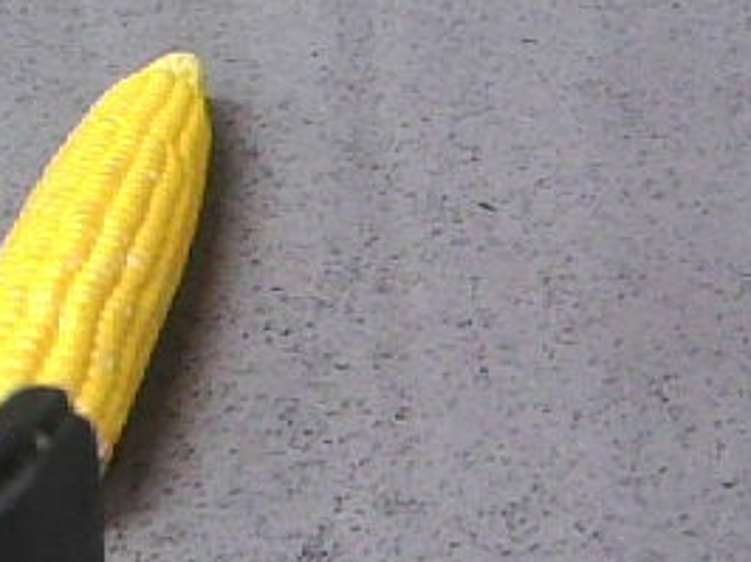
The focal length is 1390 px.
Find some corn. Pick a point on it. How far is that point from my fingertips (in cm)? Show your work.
Where the fingertips would meet: pixel (515, 476), depth ≈ 11.7 cm
Corn: pixel (66, 312), depth ≈ 34.5 cm
Forward = object depth − fingertip depth = 34.5 − 11.7 = 22.8 cm
Right of the fingertips ≈ -10.5 cm
Down from the fingertips ≈ 2.2 cm
Distance = √(forward² + right² + down²) = √(22.8² + (-10.5)² + 2.2²) = 25.2 cm
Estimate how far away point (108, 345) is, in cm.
34.8
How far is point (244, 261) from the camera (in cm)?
42.7
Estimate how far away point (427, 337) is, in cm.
39.7
